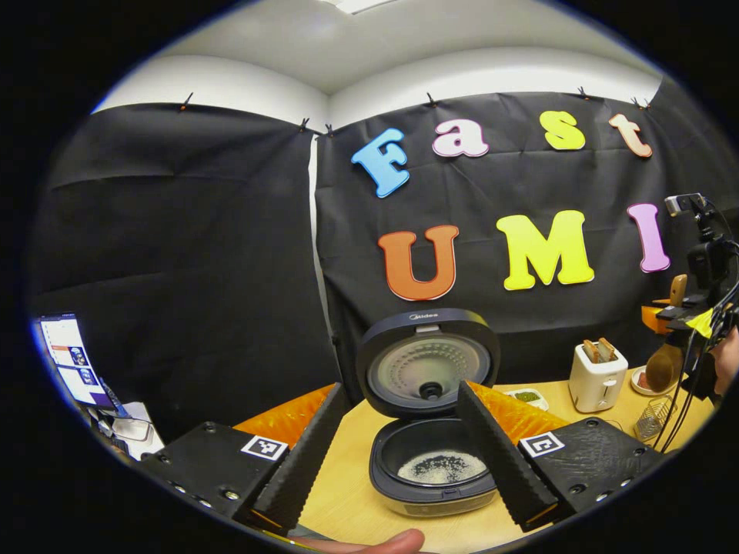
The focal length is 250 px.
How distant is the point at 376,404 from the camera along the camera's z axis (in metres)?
0.365

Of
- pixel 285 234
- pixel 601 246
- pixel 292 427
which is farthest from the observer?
pixel 285 234

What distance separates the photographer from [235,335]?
74.9 cm

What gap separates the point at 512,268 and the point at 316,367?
886mm

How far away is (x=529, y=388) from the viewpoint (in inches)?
20.75

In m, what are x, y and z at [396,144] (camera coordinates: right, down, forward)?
(0.093, -0.648, 0.913)

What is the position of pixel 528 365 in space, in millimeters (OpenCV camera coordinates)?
(524, 344, 654)

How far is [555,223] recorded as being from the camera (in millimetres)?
625

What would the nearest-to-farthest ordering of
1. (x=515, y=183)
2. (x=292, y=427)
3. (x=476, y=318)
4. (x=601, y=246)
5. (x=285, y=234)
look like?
(x=292, y=427) < (x=476, y=318) < (x=601, y=246) < (x=515, y=183) < (x=285, y=234)

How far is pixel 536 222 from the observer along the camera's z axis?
0.663 meters

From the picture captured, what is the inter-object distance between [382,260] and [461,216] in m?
0.356

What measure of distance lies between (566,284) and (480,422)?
0.777m

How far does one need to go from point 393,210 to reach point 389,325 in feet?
2.363

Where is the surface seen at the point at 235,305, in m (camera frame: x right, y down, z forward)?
(-0.474, 0.109, 0.768)

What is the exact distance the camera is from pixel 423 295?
0.872 meters

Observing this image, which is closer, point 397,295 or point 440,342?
point 440,342

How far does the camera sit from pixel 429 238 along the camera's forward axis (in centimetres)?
85.8

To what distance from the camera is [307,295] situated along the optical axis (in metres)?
1.000

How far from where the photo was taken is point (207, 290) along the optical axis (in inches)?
27.35

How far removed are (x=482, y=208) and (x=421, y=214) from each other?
22.7 centimetres

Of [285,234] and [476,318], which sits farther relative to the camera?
[285,234]

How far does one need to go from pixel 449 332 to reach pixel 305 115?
1.622 meters

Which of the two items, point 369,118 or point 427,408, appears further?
point 369,118
